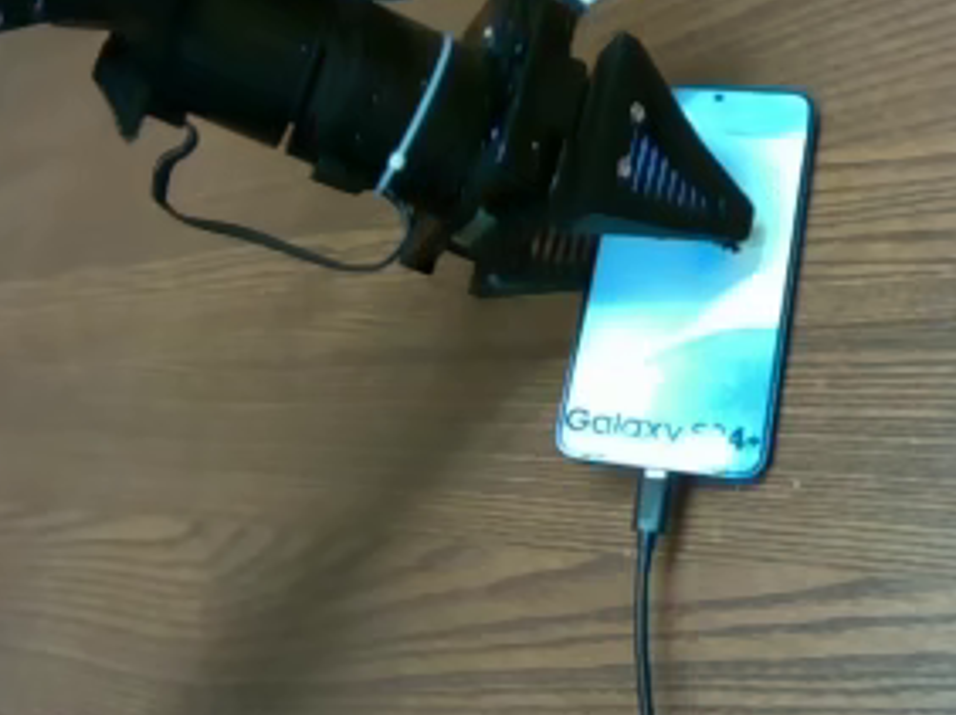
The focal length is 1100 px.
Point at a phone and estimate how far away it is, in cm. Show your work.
Position in the image: (669, 404)
Endpoints: (599, 262), (790, 292)
Apparent span = √((790 − 599)² + (292 − 262)²) = 193 px
Real span ≈ 7.4 cm
Depth = focal length × real span / apparent span = 1100 × 7.4 / 193 = 42.2 cm
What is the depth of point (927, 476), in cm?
35.1
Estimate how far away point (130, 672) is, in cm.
55.2
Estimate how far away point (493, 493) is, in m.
0.455
